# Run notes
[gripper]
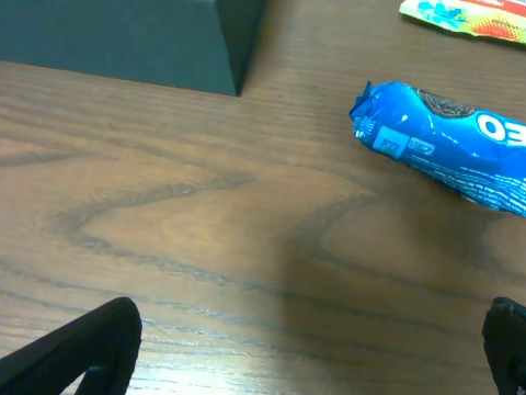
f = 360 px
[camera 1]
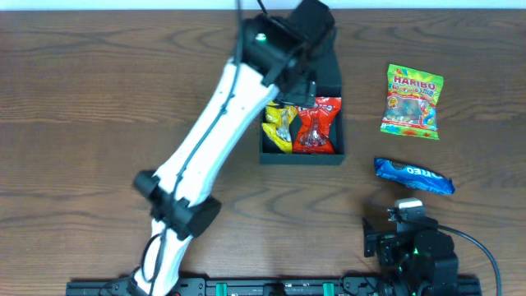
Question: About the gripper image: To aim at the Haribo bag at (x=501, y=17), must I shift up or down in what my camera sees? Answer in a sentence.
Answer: For pointing at the Haribo bag at (x=501, y=17), the required shift in the wrist image is up.

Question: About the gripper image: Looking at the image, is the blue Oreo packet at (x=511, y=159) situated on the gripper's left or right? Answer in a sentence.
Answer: With respect to the fingers, the blue Oreo packet at (x=511, y=159) is located on the right.

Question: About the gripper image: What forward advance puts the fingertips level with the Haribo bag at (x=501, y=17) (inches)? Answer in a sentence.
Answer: The axial distance from the jaws to the Haribo bag at (x=501, y=17) is 8.4 inches.

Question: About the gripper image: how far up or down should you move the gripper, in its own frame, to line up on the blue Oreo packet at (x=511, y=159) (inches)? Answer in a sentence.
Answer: The gripper's vertical error to the blue Oreo packet at (x=511, y=159), expressed in its own frame, is 0.4 inches up.

